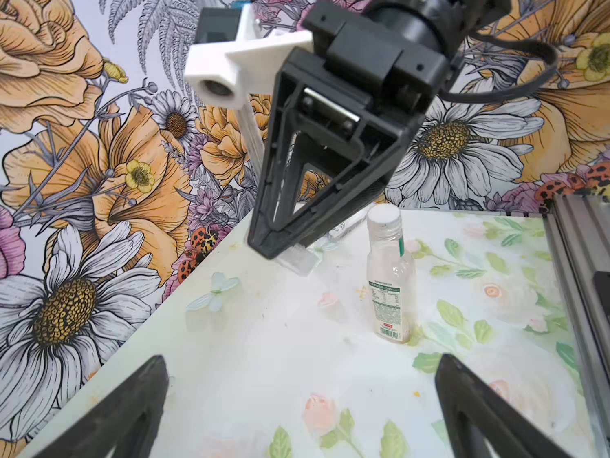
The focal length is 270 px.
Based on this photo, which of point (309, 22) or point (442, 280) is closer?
point (309, 22)

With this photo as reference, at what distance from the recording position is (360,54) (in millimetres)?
109

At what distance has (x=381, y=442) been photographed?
335 mm

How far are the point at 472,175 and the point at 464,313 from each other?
1.092 ft

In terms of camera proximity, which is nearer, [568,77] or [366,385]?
[366,385]

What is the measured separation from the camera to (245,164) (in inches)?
32.83

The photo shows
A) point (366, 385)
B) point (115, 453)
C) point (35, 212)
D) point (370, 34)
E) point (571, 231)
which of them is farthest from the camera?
point (571, 231)

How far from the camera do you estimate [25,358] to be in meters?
0.435

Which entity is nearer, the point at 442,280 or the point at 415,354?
the point at 415,354

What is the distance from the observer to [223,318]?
0.548 meters

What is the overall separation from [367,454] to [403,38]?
389mm

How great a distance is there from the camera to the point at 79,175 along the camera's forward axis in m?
0.471

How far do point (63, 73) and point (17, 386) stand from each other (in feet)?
1.534

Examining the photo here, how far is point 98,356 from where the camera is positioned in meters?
0.530

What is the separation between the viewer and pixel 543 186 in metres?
0.574

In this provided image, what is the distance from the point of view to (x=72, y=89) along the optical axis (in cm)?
45.0

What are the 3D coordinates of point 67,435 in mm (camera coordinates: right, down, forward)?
(-55, 44, 65)

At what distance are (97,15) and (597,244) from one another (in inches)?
36.92

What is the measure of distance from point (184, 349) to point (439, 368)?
20.50 inches

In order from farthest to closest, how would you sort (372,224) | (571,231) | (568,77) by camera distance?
(571,231) > (568,77) > (372,224)

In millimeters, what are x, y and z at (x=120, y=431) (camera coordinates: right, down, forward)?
(-49, 50, 75)

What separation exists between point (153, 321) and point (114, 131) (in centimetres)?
36.4

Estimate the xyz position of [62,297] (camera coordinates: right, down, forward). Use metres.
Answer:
(-0.409, 0.106, 0.467)
